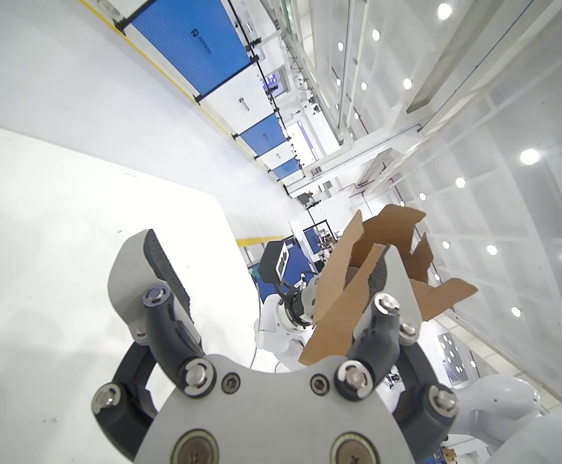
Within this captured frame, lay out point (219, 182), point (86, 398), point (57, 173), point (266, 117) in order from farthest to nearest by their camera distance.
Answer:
1. point (266, 117)
2. point (219, 182)
3. point (57, 173)
4. point (86, 398)

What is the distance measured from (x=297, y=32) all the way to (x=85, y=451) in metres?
7.925

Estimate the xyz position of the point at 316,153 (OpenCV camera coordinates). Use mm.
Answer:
(1361, -2704, 6664)

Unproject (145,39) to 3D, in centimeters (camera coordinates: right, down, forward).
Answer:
(-146.5, -225.8, 220.0)

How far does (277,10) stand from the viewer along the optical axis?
16.349 feet

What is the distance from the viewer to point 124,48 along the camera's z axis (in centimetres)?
194.9

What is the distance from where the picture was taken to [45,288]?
0.223 metres

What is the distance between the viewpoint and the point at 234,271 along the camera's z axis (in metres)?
0.648

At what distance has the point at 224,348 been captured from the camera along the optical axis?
1.509ft

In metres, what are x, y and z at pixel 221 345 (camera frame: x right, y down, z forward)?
(-0.114, 0.235, 0.454)

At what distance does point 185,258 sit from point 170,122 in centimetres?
234.0

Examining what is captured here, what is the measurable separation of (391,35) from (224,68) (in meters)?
3.655

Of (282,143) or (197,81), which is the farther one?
(282,143)

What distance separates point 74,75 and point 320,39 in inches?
265.24

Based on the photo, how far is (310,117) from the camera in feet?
20.854

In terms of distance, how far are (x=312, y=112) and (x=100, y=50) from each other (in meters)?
5.856

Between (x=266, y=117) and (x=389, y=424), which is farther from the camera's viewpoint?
(x=266, y=117)

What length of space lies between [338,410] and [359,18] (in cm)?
590.0

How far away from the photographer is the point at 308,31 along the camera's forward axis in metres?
5.608

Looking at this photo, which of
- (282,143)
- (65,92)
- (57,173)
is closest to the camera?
(57,173)

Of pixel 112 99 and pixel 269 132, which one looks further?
pixel 269 132

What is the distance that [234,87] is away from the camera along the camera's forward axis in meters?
3.225

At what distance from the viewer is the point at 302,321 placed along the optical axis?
356 millimetres
